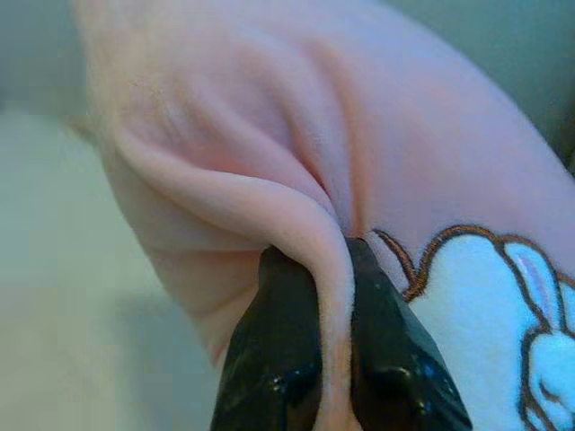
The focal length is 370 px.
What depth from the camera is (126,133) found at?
0.106 metres

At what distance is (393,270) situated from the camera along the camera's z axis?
92 millimetres

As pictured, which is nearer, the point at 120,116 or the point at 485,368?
the point at 485,368

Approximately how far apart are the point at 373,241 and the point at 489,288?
0.034 meters

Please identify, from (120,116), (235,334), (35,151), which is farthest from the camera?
(35,151)

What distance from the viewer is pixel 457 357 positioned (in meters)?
0.083

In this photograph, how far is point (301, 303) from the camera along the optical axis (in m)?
0.063

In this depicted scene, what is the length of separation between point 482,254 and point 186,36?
0.346 ft

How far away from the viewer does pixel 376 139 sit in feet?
0.325

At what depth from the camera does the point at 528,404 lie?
87 mm

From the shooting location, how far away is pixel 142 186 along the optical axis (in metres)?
0.105

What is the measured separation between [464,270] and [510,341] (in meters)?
0.020

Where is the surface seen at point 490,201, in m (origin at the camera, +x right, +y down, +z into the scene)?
(0.058, -0.004, 0.104)

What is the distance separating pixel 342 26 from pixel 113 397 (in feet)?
1.222

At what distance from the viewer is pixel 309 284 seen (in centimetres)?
6.7

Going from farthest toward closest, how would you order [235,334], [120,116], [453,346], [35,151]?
[35,151]
[120,116]
[453,346]
[235,334]

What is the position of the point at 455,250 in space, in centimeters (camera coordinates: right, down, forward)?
(4.5, 1.0, 9.8)

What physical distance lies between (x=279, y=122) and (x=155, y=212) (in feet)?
0.147

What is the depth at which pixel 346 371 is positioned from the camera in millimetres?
61

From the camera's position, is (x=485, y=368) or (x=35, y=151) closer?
(x=485, y=368)

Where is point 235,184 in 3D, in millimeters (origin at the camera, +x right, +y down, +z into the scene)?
(-13, -7, 86)

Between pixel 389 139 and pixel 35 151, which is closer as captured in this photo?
pixel 389 139

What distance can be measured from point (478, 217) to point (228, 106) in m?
0.075
